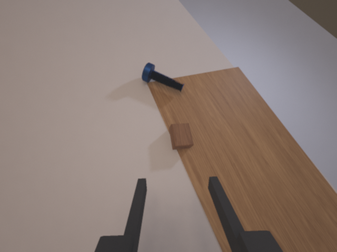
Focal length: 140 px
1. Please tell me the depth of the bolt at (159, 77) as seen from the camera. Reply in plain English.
From the lens, the bolt at (159, 77) is about 275 mm away.
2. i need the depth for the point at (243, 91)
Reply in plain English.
As far as I can tell, the point at (243, 91) is 347 mm from the camera.
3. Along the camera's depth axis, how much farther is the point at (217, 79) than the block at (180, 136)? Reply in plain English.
Behind the block at (180, 136), at a greater camera distance, sits the point at (217, 79), by 116 mm.
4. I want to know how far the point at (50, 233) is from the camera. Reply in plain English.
In this image, the depth of the point at (50, 233) is roughly 163 mm.
